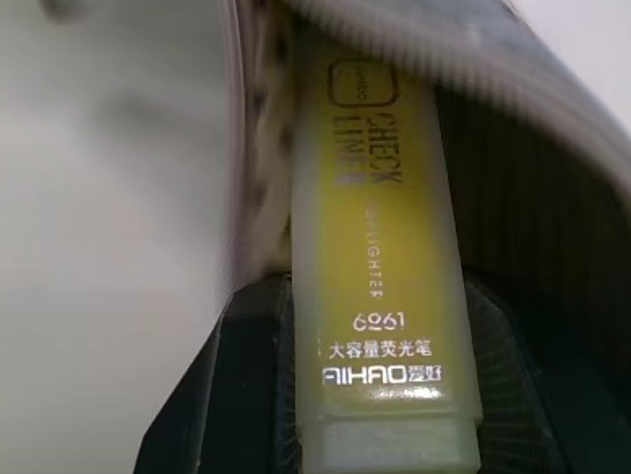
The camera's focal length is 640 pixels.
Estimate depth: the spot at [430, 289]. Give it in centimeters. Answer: 8.6cm.
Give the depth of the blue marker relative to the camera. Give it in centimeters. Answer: Not visible.
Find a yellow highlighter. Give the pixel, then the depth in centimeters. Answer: [375, 242], 8.8cm
